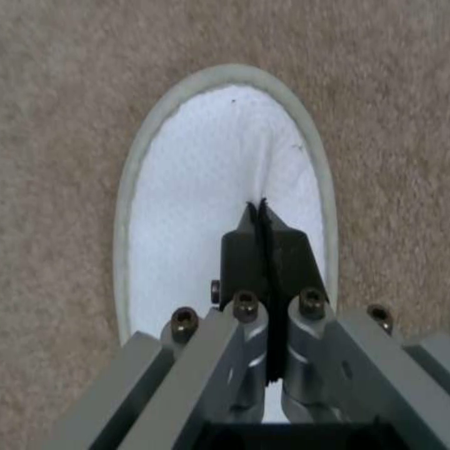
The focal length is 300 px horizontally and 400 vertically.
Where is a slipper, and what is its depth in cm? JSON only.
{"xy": [229, 139], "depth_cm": 15.0}
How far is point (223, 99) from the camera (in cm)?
14.7
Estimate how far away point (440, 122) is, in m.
0.159
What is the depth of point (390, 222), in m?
0.163
